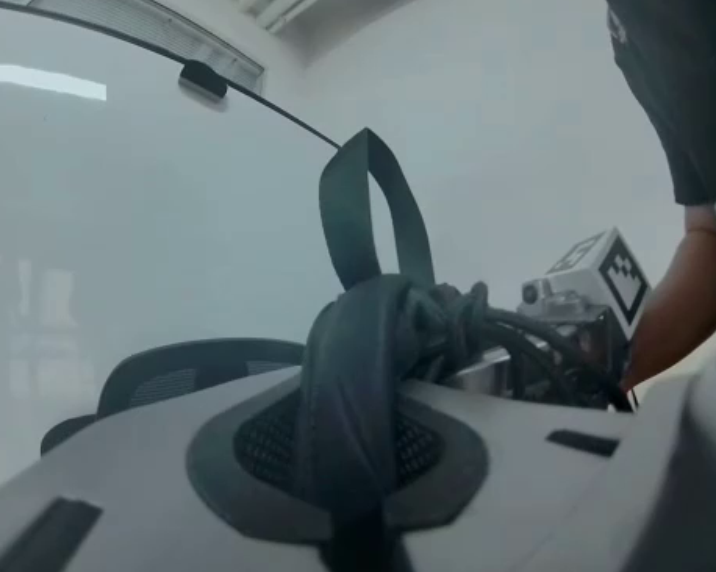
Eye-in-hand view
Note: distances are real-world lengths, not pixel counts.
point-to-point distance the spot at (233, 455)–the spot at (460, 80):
110.9 centimeters
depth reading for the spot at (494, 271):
63.8 centimeters
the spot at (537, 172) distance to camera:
58.1 centimeters
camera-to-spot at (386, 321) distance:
8.8 centimeters
